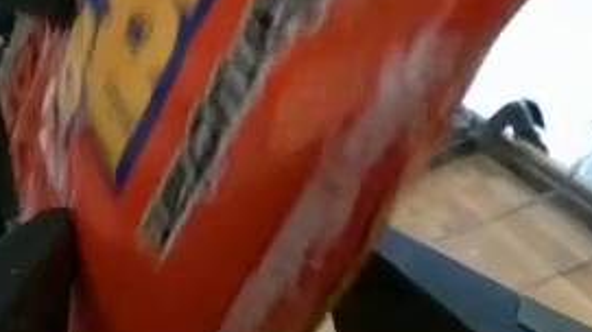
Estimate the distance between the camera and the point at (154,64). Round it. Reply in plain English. Around 0.09 meters.
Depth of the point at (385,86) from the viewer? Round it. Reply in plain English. 0.07 meters from the camera.
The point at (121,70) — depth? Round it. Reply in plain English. Its depth is about 0.10 meters.
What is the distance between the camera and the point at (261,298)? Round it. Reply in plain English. It's about 0.08 meters away.
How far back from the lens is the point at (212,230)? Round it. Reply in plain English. 0.08 meters.
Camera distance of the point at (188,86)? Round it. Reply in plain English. Around 0.08 meters.
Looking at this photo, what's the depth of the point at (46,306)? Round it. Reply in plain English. 0.08 meters from the camera.
